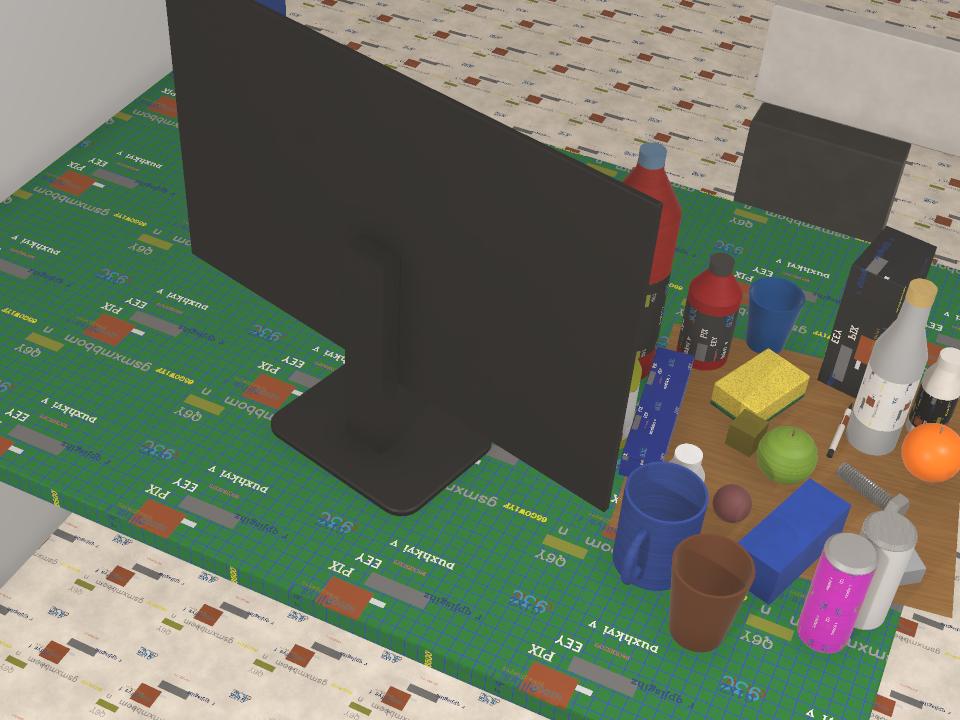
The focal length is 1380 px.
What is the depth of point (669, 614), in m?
1.415
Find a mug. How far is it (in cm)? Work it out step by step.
Position in the image: (652, 537)
Edge pixels: (644, 588), (673, 463)
Apparent span = √((673 − 644)² + (588 − 463)²) = 128 px
Actual span ≈ 13.6 cm
Distance from the camera = focal length × actual span ÷ apparent span = 1380 × 13.6 ÷ 128 = 146.6 cm
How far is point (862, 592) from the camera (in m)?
1.346
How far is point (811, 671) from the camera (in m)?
1.394
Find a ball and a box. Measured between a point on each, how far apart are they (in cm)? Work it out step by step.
Ball: at (732, 503), depth ≈ 150.7 cm
Box: at (872, 304), depth ≈ 160.9 cm
Gap in the image plane ≈ 28.6 cm
Depth gap = 160.9 − 150.7 = 10.2 cm
Total distance = √(gap in the image plane² + depth gap²) = √(28.6² + 10.2²) = 30.4 cm
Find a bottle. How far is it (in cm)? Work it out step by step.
Position in the image: (711, 314)
Edge pixels: (685, 305), (736, 317)
Apparent span = √((736 − 685)² + (317 − 305)²) = 52 px
Actual span ≈ 6.3 cm
Distance from the camera = focal length × actual span ÷ apparent span = 1380 × 6.3 ÷ 52 = 167.2 cm
